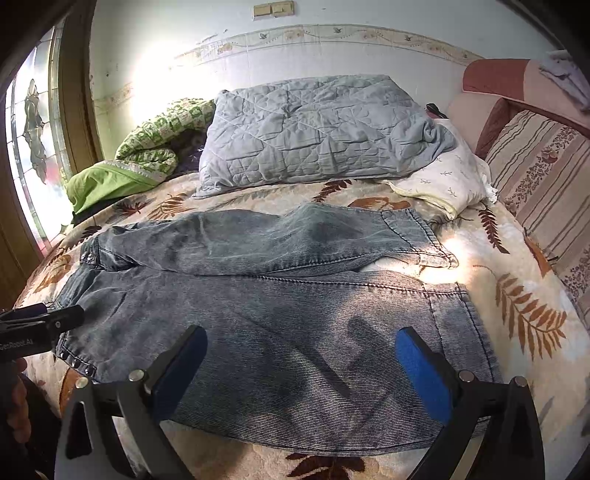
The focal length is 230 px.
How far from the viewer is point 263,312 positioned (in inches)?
8.63

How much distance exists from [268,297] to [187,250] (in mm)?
136

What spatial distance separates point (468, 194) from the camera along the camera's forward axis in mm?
340

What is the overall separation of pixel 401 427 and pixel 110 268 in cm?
43.0

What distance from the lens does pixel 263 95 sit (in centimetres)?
51.5

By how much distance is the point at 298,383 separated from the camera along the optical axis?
157mm

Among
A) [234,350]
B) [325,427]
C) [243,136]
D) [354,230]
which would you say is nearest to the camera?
[325,427]

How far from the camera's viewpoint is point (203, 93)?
0.73 meters

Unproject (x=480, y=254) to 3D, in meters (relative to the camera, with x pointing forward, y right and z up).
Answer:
(0.250, 0.262, 0.008)

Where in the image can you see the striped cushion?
(542, 166)

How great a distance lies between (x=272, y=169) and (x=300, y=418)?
1.559ft

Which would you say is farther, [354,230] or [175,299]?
[354,230]

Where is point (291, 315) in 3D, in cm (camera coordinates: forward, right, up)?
(21.6, -0.7, -5.4)

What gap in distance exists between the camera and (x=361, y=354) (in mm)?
174

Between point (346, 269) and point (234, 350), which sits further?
point (346, 269)

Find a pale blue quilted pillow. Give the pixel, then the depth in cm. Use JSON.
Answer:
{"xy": [317, 126], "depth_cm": 44.3}

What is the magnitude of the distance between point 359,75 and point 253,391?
0.76m

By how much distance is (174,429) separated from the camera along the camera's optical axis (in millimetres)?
127

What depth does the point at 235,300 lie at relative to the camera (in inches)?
9.27
